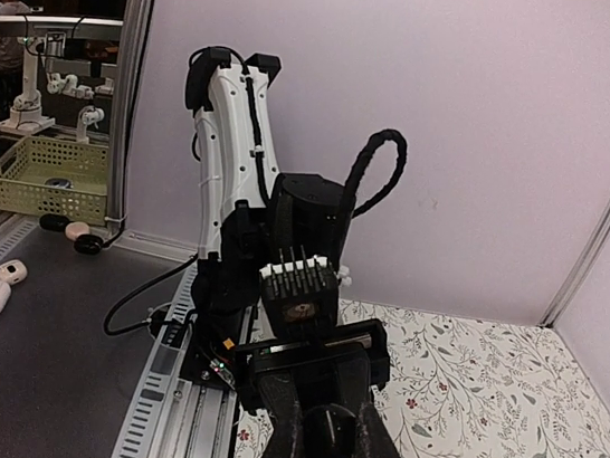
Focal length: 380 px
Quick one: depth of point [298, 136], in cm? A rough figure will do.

Around 63 centimeters.

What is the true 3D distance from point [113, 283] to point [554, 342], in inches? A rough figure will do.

Estimated: 36 inches.

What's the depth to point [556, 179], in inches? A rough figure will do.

Approximately 26 inches.

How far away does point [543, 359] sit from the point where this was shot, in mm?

Maybe 659 millimeters.

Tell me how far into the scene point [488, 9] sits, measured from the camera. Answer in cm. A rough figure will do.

Depth: 51 centimeters.

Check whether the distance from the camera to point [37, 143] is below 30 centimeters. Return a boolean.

false

